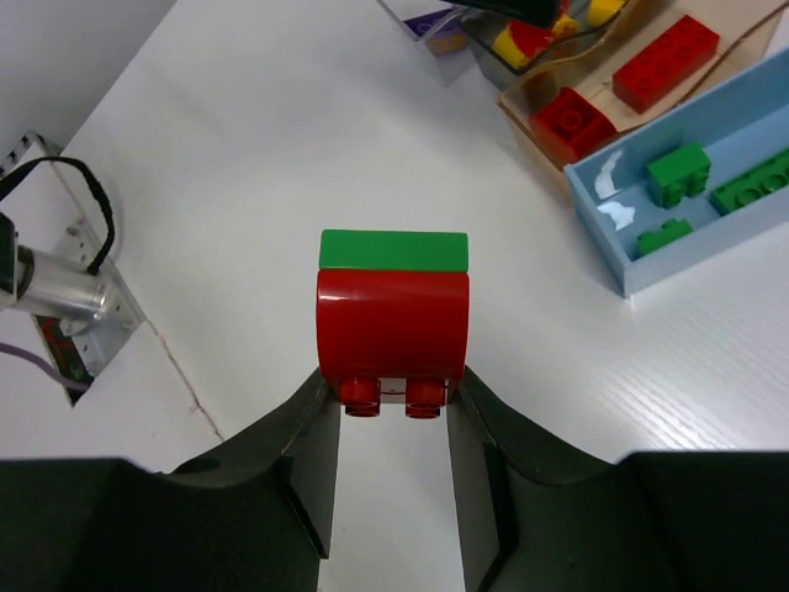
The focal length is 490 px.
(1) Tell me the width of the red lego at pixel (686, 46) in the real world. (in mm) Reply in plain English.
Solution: To grasp the red lego at pixel (686, 46), the gripper must open about 35 millimetres.
